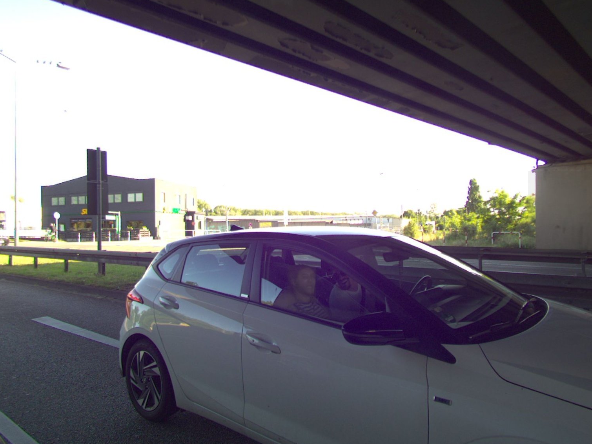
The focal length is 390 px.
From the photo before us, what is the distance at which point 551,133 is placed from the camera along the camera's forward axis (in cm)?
1616

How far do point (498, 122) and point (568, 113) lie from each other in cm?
202

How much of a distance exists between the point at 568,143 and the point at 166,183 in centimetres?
4273

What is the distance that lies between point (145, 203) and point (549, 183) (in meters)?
41.1

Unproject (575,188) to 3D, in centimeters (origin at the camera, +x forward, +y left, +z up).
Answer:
(2090, -1442, 168)

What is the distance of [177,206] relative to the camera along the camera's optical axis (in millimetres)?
52227

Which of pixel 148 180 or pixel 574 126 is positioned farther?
pixel 148 180

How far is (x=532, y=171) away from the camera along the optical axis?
22459 millimetres

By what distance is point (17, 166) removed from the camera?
61.3 feet

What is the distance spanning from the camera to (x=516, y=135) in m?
16.3

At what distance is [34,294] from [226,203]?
228 ft

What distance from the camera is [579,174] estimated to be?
20884 mm

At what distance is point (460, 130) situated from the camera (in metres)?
15.2

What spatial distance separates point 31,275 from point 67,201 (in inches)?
1825

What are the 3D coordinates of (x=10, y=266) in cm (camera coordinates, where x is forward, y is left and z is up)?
(1332, 1006, -153)

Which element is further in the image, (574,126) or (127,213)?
(127,213)

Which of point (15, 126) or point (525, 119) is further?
point (15, 126)

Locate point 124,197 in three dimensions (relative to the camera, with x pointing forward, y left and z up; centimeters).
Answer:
(4804, 2147, 303)

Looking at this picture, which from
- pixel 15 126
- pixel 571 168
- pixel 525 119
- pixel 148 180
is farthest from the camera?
pixel 148 180

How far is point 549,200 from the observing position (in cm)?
2162

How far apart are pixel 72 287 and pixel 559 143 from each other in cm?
2242

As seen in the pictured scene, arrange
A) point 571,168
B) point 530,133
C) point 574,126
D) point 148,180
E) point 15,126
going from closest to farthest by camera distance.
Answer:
point 574,126 < point 530,133 < point 15,126 < point 571,168 < point 148,180

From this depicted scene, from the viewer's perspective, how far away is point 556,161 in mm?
22191
